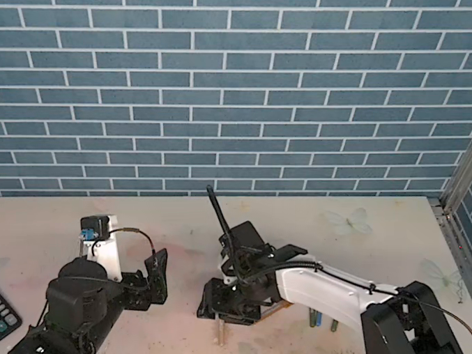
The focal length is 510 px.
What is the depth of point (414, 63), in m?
1.000
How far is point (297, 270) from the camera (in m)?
0.717
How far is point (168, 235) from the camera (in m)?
1.176
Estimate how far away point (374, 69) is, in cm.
100.3
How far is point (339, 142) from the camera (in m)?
1.145
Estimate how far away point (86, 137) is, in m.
1.130
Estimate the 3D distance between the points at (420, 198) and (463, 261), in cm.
18.5
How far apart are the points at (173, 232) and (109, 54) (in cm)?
40.5
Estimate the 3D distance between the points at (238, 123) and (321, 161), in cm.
22.5
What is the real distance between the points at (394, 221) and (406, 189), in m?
0.097
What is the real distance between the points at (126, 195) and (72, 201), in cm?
13.0
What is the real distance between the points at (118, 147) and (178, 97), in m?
0.189
